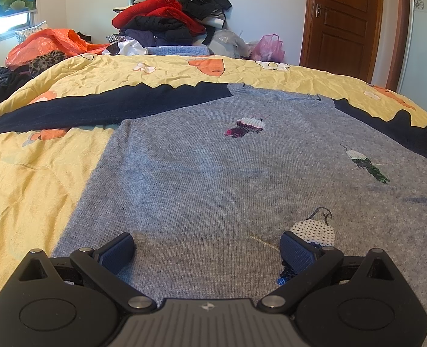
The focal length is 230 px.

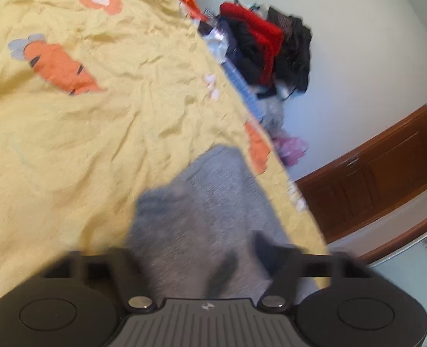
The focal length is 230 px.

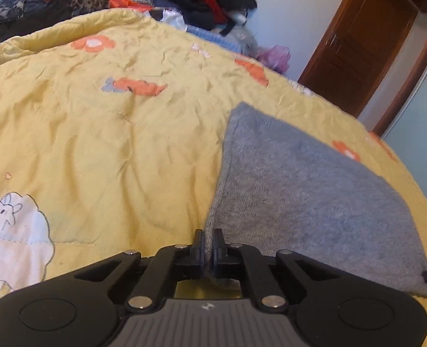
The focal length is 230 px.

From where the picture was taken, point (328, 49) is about 1884 mm away.
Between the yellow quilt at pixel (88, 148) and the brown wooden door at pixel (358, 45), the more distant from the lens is the brown wooden door.
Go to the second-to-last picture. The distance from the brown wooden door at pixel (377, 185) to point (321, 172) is 694 mm.
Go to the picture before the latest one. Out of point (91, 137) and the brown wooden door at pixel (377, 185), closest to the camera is point (91, 137).
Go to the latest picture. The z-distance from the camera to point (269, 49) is 1831 mm.
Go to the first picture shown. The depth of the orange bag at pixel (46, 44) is 595 mm.
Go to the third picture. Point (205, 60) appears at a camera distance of 454 mm.
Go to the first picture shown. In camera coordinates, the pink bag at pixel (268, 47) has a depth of 1731 mm.
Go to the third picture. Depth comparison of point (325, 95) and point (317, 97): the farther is point (325, 95).
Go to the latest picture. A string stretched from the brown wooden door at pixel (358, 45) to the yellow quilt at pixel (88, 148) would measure 2695 mm.
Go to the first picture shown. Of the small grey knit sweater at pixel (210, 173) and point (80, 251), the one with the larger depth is the small grey knit sweater at pixel (210, 173).
